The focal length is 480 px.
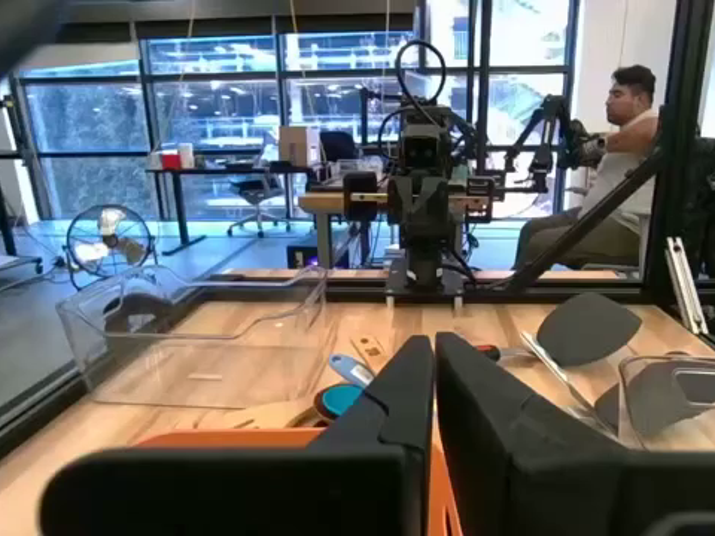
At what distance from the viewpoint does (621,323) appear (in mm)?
525

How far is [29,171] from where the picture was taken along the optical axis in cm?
506.6

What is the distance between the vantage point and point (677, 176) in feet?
2.184

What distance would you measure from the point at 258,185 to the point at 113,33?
6.792 feet

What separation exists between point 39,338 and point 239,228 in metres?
2.209

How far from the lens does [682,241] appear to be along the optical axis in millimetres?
694

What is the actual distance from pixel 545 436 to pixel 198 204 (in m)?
5.043

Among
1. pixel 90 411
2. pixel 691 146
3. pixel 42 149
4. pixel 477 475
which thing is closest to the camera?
pixel 477 475

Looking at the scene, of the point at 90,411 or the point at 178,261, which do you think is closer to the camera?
the point at 90,411

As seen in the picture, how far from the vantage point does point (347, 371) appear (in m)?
0.480

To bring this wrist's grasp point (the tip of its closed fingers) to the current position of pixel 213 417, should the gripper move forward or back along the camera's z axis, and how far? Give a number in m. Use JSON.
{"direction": "forward", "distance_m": 0.373}

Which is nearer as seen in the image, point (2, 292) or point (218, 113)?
point (2, 292)

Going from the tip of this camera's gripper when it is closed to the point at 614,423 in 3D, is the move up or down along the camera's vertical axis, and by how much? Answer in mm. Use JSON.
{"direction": "down", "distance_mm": 124}

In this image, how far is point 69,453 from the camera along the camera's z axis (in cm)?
43.8

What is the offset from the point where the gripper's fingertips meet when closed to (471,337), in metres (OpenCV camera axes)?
(0.135, 0.072, 0.526)

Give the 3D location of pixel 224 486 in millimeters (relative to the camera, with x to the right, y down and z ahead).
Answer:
(-10, 16, 35)

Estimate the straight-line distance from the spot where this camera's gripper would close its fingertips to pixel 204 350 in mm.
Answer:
446

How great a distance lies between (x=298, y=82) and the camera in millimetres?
4525

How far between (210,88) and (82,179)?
1648mm

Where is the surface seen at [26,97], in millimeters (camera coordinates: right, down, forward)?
(-3264, -1686, 4985)

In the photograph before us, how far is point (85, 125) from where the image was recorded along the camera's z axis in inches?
195.15

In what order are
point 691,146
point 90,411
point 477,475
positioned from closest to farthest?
point 477,475, point 90,411, point 691,146

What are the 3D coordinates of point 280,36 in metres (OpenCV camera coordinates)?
(-0.690, -2.111, 4.457)

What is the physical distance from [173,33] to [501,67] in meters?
3.070

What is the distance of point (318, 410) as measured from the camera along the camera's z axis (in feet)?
1.462

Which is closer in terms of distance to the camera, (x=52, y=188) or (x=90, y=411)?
(x=90, y=411)

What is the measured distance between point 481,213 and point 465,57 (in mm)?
3764
